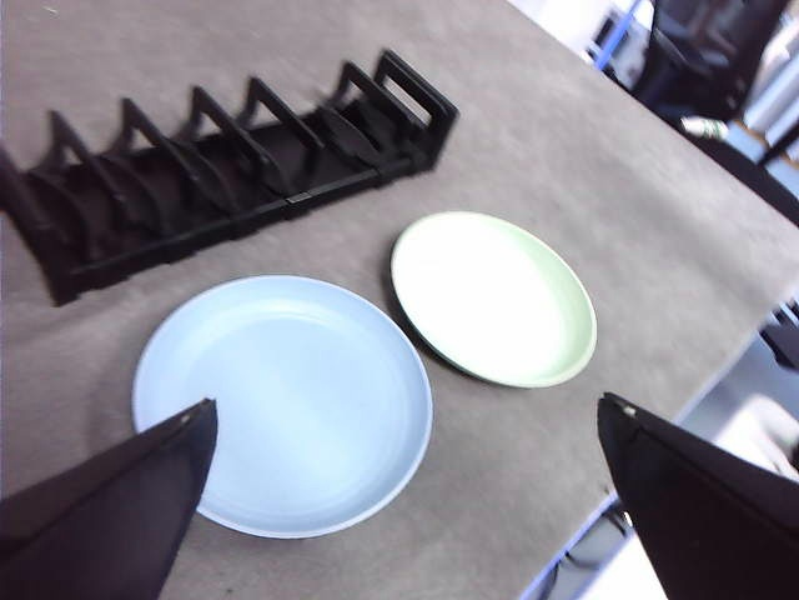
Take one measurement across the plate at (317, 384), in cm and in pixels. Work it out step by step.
Real size ≈ 19.7 cm
Edges: (203, 294), (372, 514)
Size in pixels = √((372 − 203)² + (514 − 294)²) = 277 px
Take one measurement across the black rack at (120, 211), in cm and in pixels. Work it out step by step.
Real size ≈ 12.1 cm
Edges: (204, 89), (255, 229)
Size in pixels = √((255 − 204)² + (229 − 89)²) = 149 px
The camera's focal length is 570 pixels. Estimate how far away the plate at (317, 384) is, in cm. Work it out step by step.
Depth = focal length × real size / size in pixels = 570 × 19.7 / 277 = 40.5 cm
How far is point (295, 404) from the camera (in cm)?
40.5
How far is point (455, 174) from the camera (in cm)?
65.1
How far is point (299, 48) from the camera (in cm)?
71.7
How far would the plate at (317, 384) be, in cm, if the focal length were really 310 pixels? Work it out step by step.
Depth = focal length × real size / size in pixels = 310 × 19.7 / 277 = 22.0 cm
